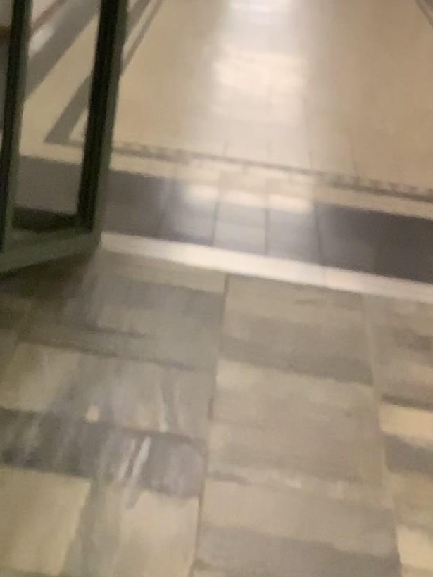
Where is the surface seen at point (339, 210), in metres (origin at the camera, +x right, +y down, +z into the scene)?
(0.49, -0.31, 4.60)

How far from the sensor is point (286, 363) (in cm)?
342

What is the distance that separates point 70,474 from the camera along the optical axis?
9.12ft

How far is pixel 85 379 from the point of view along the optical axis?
317 cm

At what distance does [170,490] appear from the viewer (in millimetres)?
2791

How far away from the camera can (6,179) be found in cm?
360

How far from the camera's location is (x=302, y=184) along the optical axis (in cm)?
479

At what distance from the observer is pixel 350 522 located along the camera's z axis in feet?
9.14

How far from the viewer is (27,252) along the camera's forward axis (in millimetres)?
3686

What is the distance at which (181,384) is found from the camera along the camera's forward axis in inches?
127

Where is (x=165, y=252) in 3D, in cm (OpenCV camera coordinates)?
(-18, -12, 398)
